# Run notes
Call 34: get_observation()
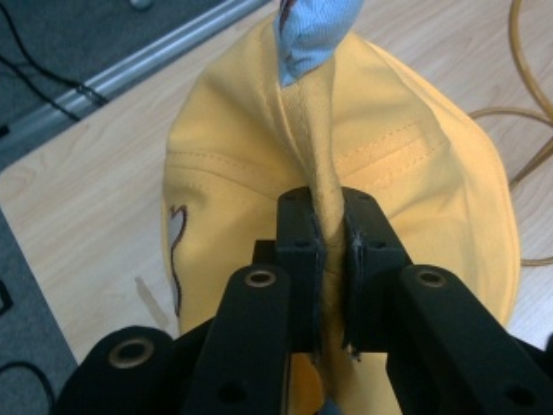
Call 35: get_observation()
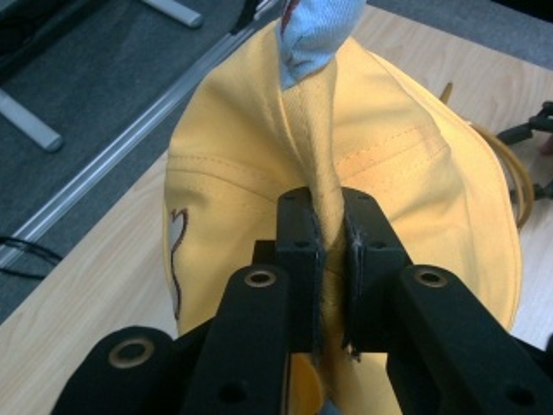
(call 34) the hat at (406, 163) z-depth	14cm
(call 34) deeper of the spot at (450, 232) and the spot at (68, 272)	the spot at (68, 272)
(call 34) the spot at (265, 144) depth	13cm
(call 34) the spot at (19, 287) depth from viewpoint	101cm
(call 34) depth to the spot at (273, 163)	13cm
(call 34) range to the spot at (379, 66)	16cm
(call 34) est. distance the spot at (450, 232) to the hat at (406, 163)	3cm
